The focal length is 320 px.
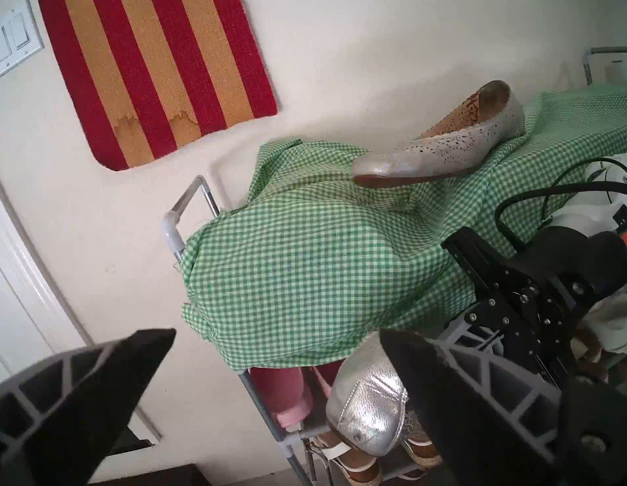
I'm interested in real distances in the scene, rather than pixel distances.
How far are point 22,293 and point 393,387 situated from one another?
86.1 centimetres

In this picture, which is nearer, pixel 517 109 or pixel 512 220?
pixel 512 220

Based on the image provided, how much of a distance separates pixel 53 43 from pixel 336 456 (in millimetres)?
838

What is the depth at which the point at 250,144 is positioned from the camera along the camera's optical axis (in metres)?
0.582

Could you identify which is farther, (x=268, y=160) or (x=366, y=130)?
(x=366, y=130)

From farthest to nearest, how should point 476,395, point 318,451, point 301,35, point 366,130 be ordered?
point 366,130 > point 301,35 > point 318,451 > point 476,395

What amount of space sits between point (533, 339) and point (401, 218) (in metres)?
0.160

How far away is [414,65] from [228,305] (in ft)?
1.832

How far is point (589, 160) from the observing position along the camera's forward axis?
12.26 inches

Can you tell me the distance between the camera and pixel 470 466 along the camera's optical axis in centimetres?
6.9

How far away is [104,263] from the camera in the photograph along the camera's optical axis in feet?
1.961

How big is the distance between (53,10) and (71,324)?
2.062ft

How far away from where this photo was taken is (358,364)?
0.726ft

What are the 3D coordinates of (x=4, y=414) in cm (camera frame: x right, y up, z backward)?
(-6.2, -3.5, -4.7)

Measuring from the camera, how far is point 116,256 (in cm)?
59.8

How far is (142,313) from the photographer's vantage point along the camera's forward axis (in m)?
0.646

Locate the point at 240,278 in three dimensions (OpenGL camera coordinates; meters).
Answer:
(-0.066, -0.032, -0.287)

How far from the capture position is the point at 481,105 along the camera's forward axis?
15.47 inches

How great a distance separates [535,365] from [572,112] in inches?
18.40

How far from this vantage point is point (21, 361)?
0.705 meters

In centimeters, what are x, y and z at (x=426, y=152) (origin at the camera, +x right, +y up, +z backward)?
(10.5, 8.4, -29.9)

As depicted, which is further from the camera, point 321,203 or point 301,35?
point 301,35

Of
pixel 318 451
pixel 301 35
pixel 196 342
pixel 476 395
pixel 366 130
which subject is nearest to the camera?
pixel 476 395
